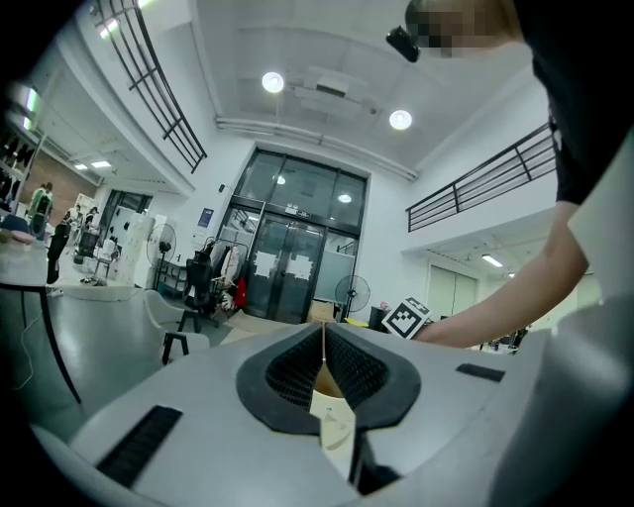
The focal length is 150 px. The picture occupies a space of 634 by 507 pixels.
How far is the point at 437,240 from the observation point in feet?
8.799

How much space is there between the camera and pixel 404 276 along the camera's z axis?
371.3 cm

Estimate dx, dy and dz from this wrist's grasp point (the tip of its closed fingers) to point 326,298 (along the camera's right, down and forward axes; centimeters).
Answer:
(11.7, 110.8, 342.7)

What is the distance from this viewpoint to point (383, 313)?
2.690 m

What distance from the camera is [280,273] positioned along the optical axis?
134.24 inches

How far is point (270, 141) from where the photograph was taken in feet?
11.877

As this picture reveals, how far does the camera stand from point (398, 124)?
266.3cm

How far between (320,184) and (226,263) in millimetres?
3170

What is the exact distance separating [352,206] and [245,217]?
9.578 ft

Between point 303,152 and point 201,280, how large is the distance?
4.006 m

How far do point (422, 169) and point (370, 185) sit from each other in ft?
5.825

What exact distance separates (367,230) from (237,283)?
328.0 centimetres

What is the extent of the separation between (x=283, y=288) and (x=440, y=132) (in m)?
5.632

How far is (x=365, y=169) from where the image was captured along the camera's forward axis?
4.014 metres

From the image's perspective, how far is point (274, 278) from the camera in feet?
11.032

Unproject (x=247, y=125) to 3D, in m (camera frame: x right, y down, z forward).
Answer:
(-2.098, -3.569, 3.221)

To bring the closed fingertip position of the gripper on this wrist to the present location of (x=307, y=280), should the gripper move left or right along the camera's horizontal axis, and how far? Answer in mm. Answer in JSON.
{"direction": "left", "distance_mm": 334}

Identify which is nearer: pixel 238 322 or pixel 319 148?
pixel 238 322

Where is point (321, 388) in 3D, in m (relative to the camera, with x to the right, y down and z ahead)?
(0.000, 0.418, 0.357)

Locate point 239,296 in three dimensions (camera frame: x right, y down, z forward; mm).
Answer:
(-1649, 919, 2714)

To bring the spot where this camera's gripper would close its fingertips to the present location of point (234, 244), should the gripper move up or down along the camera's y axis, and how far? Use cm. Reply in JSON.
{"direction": "up", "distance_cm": 18.9}

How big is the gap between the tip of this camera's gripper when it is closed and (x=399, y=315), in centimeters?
23.0

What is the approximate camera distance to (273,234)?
3527 mm

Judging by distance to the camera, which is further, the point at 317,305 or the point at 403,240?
the point at 403,240
